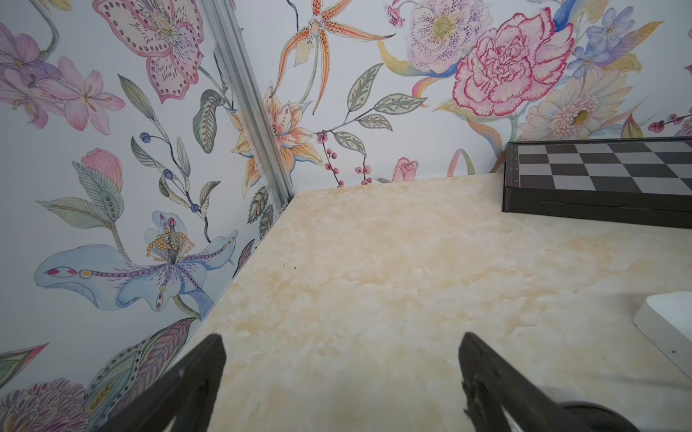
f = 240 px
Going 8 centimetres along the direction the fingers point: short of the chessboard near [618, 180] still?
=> Yes.
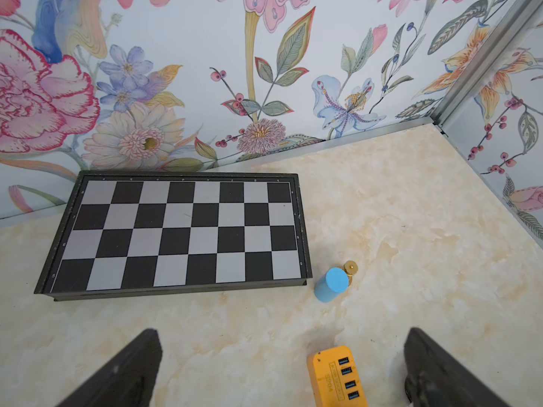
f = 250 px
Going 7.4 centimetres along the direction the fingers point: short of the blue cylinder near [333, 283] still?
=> Yes.
